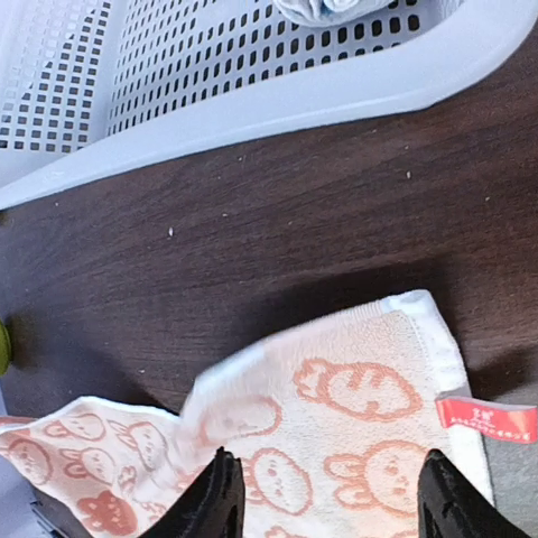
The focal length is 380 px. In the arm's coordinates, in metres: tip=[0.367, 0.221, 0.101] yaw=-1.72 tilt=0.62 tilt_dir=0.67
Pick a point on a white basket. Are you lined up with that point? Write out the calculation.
White basket: at (131, 83)
Where the gripper would land, going straight down: (413, 384)
Gap right in the picture ≈ -0.210 m
Gap up in the picture ≈ 0.203 m
Picture right, in the arm's axes = (cos(yaw), sin(yaw)) = (cos(-1.72), sin(-1.72)) = (-0.149, -0.989)
Picture up, in the arm's axes = (-sin(yaw), cos(yaw)) = (0.989, -0.149)
Move = gap right × picture right + gap up × picture up = -0.210 × (-0.149, -0.989) + 0.203 × (0.989, -0.149) = (0.232, 0.177) m
Target = tip + move = (0.367, 0.221) + (0.232, 0.177) = (0.599, 0.398) m
Distance to move = √(0.232² + 0.177²) = 0.292 m
Lined up (within 0.02 m)? 0.292 ≥ 0.02, so no
